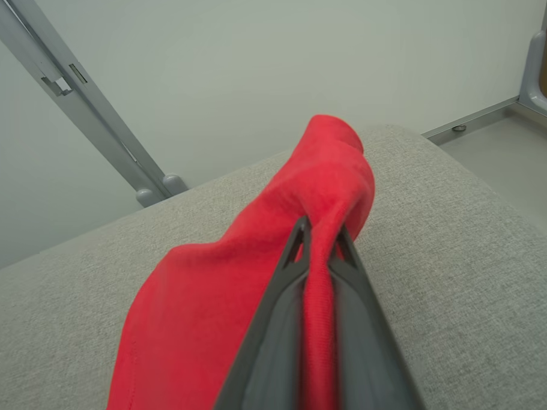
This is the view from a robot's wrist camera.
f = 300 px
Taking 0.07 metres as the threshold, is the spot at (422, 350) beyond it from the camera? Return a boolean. true
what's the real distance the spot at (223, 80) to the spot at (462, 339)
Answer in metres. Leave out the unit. 0.482
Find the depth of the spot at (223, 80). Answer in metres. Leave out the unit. 0.499
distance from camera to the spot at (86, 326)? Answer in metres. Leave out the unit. 0.265
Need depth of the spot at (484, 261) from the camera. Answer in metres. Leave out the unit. 0.190
